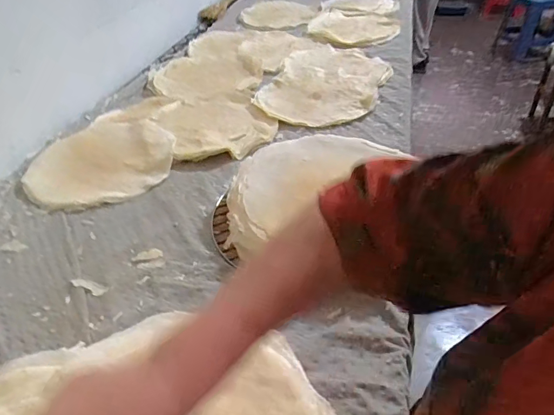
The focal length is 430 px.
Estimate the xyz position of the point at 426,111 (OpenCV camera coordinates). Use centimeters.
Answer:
(84.4, -54.3, 244.1)

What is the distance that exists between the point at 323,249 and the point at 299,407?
326mm

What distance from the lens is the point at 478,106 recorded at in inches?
98.77

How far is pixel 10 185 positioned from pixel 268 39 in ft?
3.43

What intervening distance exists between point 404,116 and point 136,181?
0.76m

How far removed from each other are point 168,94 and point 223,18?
626 mm

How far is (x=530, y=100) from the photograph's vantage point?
8.113 ft

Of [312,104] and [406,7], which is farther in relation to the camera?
[406,7]

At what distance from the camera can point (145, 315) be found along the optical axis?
76.9cm

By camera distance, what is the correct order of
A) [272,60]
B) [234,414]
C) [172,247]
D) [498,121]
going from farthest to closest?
[498,121] → [272,60] → [172,247] → [234,414]

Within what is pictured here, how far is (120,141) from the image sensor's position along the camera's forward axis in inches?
47.16

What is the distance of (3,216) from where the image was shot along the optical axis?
0.99m

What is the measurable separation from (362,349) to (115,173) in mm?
761

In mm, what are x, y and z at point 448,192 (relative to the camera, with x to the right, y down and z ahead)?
(121, -11, 307)

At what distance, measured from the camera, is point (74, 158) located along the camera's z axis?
3.785ft

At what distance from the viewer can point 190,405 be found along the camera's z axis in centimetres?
27.6

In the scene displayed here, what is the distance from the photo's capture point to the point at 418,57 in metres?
2.52

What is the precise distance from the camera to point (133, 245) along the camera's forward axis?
90.0 cm

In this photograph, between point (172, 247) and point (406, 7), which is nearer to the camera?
point (172, 247)

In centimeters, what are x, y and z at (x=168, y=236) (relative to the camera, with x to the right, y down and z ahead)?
(-23.4, 6.3, 92.5)

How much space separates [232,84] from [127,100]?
39.4 cm

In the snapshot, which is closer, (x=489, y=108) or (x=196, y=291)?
(x=196, y=291)

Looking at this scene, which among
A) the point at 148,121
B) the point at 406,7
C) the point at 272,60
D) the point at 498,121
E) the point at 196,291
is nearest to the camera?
the point at 196,291
